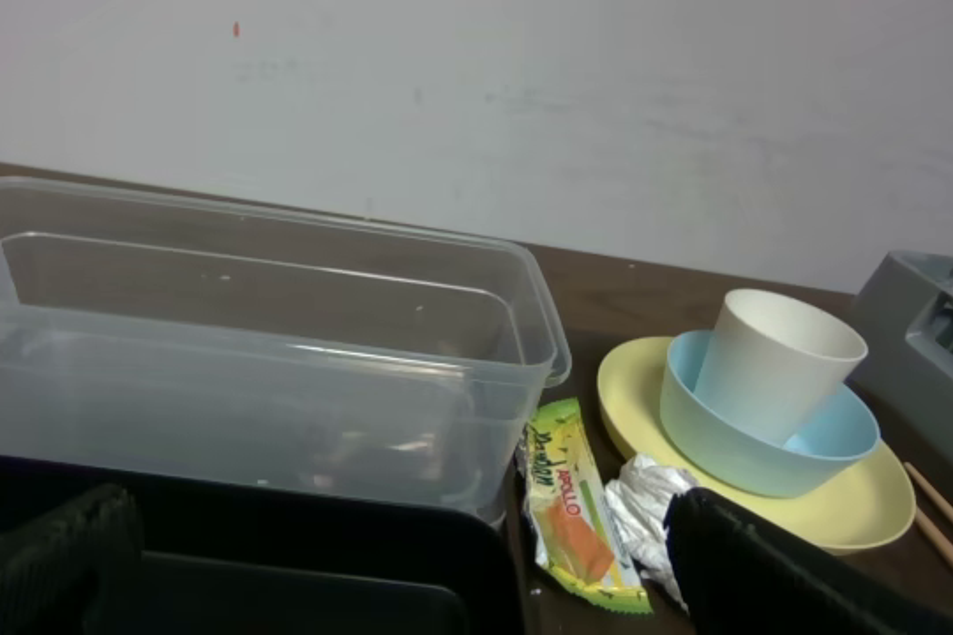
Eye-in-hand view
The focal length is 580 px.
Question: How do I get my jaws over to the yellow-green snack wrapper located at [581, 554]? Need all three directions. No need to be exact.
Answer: 9 centimetres to the right; 15 centimetres down; 13 centimetres forward.

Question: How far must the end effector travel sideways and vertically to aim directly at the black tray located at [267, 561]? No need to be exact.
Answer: 6 centimetres to the left; 14 centimetres down.

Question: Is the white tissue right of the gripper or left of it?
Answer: Right.

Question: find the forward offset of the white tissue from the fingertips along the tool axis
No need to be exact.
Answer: 15 centimetres.

